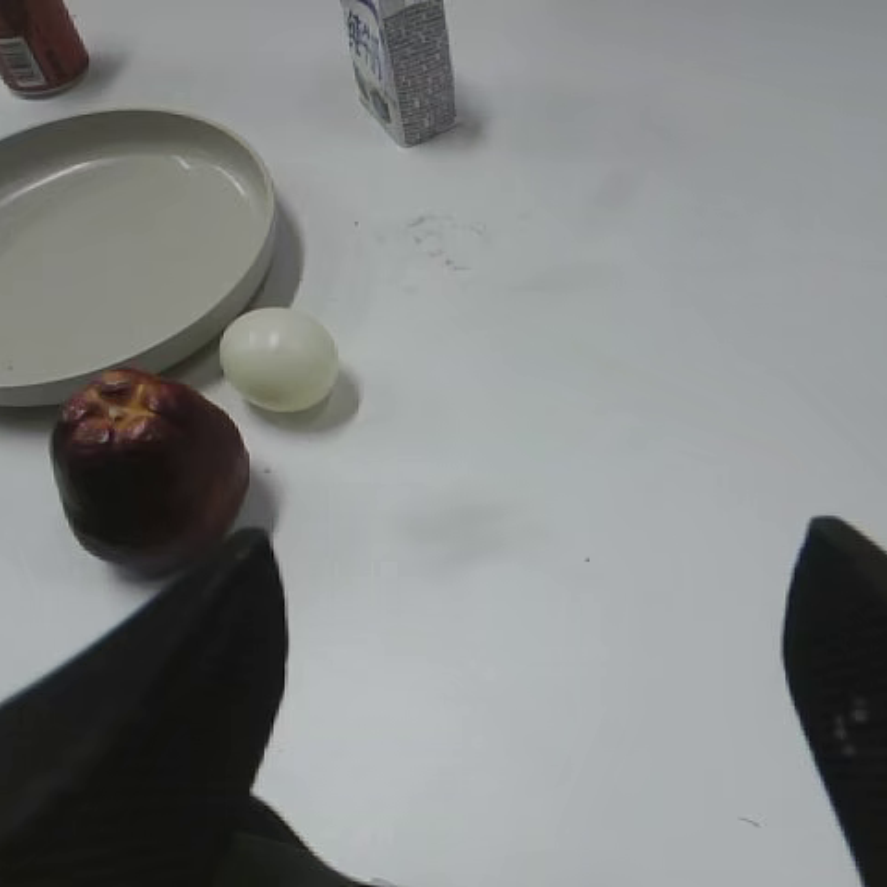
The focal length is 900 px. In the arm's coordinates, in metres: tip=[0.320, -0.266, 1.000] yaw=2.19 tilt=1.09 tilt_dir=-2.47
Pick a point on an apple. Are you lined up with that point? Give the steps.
Apple: at (148, 466)
Where the gripper would land, going straight down: below the picture
Gap right in the picture ~ -0.143 m
Gap up in the picture ~ 0.124 m
Picture right, in the arm's axes = (cos(yaw), sin(yaw)) = (cos(2.19), sin(2.19)) = (-0.580, 0.814)
Picture up, in the arm's axes = (-sin(yaw), cos(yaw)) = (-0.814, -0.580)
Move = gap right * picture right + gap up * picture up = -0.143 * (-0.580, 0.814) + 0.124 * (-0.814, -0.580) = (-0.018, -0.188) m
New position = tip + move = (0.320, -0.266) + (-0.018, -0.188) = (0.302, -0.454) m
Length of the move = sqrt((-0.018)**2 + (-0.188)**2) = 0.189 m
Lined up (within 0.02 m)? 0.189 >= 0.02, so no
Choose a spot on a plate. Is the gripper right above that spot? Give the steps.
Plate: at (233, 276)
Where the gripper would land, going straight down: below the picture
Gap right in the picture ~ -0.164 m
Gap up in the picture ~ 0.278 m
Picture right, in the arm's axes = (cos(yaw), sin(yaw)) = (cos(2.19), sin(2.19)) = (-0.580, 0.814)
Picture up, in the arm's axes = (-sin(yaw), cos(yaw)) = (-0.814, -0.580)
Move = gap right * picture right + gap up * picture up = -0.164 * (-0.580, 0.814) + 0.278 * (-0.814, -0.580) = (-0.131, -0.295) m
New position = tip + move = (0.320, -0.266) + (-0.131, -0.295) = (0.189, -0.561) m
Length of the move = sqrt((-0.131)**2 + (-0.295)**2) = 0.323 m
Lined up (within 0.02 m)? 0.323 >= 0.02, so no
